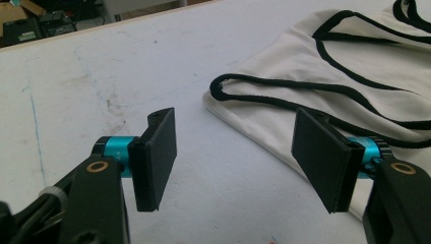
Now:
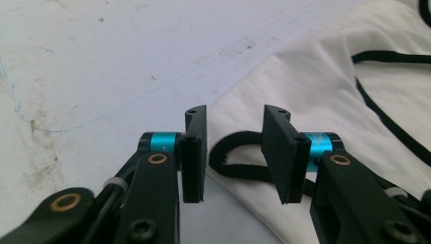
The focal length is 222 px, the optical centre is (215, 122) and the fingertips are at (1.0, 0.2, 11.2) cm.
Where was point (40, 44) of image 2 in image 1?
[112, 57]
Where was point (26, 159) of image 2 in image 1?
[104, 121]
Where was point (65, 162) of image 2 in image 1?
[131, 123]
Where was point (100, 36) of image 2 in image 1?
[155, 51]
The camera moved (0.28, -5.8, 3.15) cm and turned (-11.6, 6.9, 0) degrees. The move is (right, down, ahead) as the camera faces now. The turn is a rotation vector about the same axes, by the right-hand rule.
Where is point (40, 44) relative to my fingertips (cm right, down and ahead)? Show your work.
In image 1: (112, 57)
Lens distortion: small
Without the rotation = (112, 57) rotated by (11.6, -6.9, 0) degrees = (66, -3)
Parallax in y = -3 - 44 = -47 px
Pixels from centre = -3 - 122 = -125 px
Depth = (focal length · move down - pixels from centre · move ahead) / parallax = (222 · (-5.8) - (-125) · 3.15) / (-47) = (-1287.6 - (-393.75)) / (-47) = -893.85 / (-47) = 19.0 cm
Right of the camera ≈ -15.2 cm
Down from the camera ≈ -6.8 cm
Offset = (right, down, depth) - fingertips = (-15.2, -6.8, 19.0) - (1.0, 0.2, 11.2) = (-16.2, -7.0, 7.8) cm
Would closing now pinch that exact spot? no
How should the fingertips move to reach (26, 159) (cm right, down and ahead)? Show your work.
In image 1: (104, 121)
Lens distortion: small
Without the rotation = (104, 121) rotated by (11.6, -6.9, 0) degrees = (65, 74)
Parallax in y = 74 - 159 = -85 px
Pixels from centre = 74 - 122 = -48 px
Depth = (focal length · move down - pixels from centre · move ahead) / parallax = (222 · (-5.8) - (-48) · 3.15) / (-85) = (-1287.6 - (-151.2)) / (-85) = -1136.4 / (-85) = 13.4 cm
Right of the camera ≈ -11.6 cm
Down from the camera ≈ 2.3 cm
Offset = (right, down, depth) - fingertips = (-11.6, 2.3, 13.4) - (1.0, 0.2, 11.2) = (-12.6, 2.1, 2.2) cm
Would closing now pinch that exact spot? no
